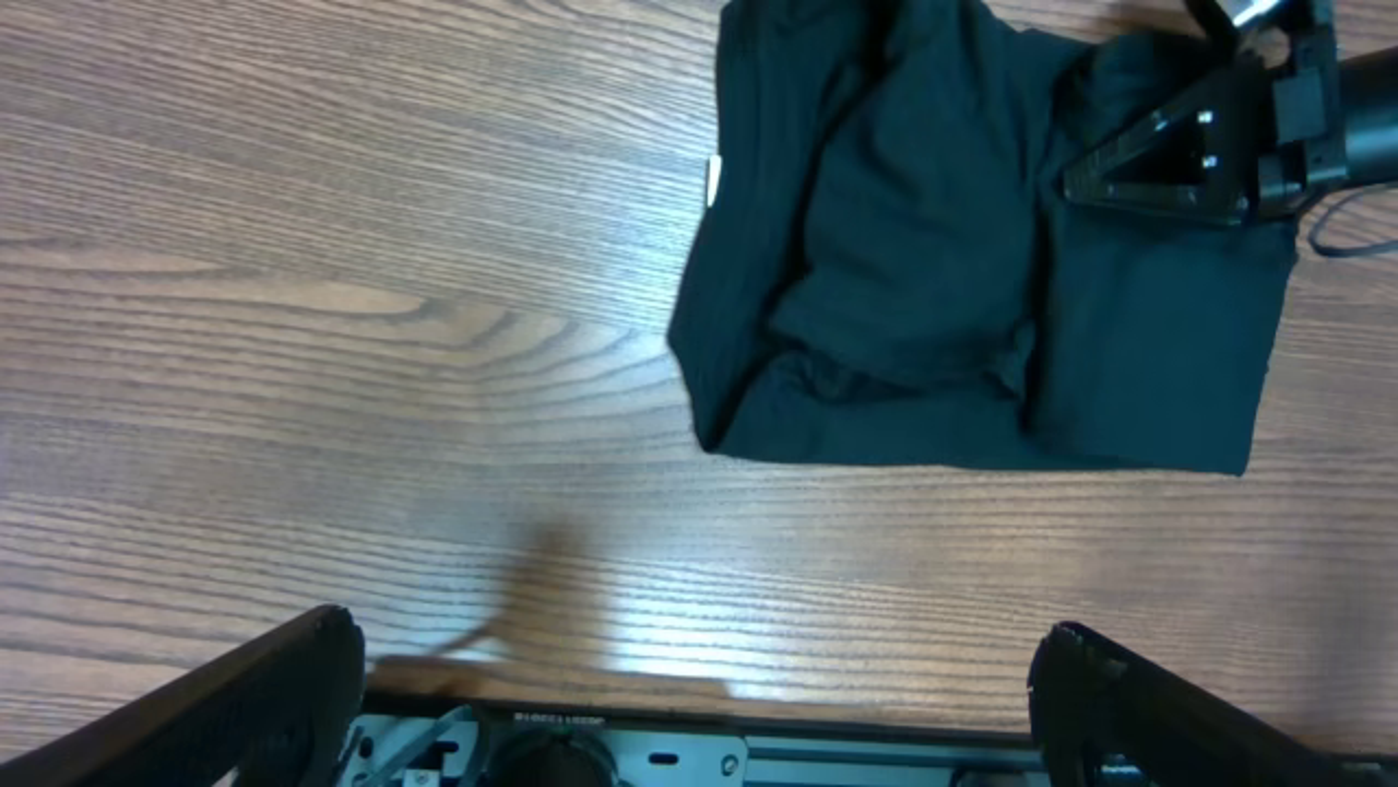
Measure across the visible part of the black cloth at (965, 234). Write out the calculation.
Physical span ≈ 33.3 cm
Edges: (701, 226), (1295, 244)
Span in the image = √((1295 − 701)² + (244 − 226)²) = 594 px
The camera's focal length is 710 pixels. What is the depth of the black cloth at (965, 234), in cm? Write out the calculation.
Depth = focal length × physical span ÷ span in the image = 710 × 33.3 ÷ 594 = 39.8 cm
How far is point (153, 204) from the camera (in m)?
0.32
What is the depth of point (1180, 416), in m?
0.39
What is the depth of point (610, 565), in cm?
37.9
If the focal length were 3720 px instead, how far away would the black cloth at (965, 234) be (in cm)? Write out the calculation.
Depth = focal length × physical span ÷ span in the image = 3720 × 33.3 ÷ 594 = 208.5 cm
